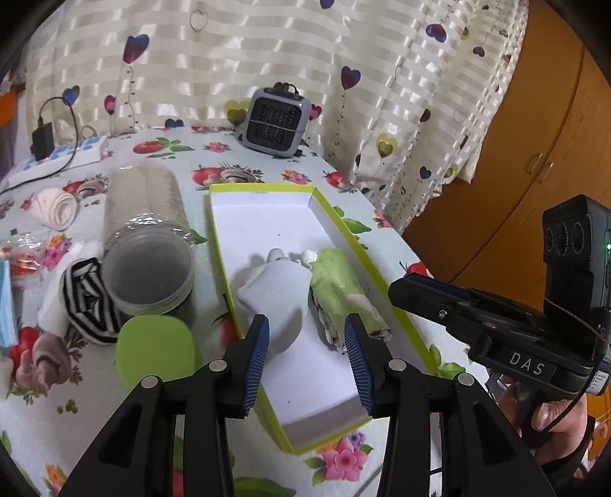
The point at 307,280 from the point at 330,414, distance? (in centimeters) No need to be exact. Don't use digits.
Eleven centimetres
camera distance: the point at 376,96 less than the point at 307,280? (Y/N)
N
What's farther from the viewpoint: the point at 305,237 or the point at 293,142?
The point at 293,142
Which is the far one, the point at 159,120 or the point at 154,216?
The point at 159,120
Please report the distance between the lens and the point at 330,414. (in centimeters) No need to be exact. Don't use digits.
Sixteen centimetres
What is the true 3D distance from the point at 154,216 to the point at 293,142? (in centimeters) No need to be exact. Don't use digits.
Thirty-four centimetres
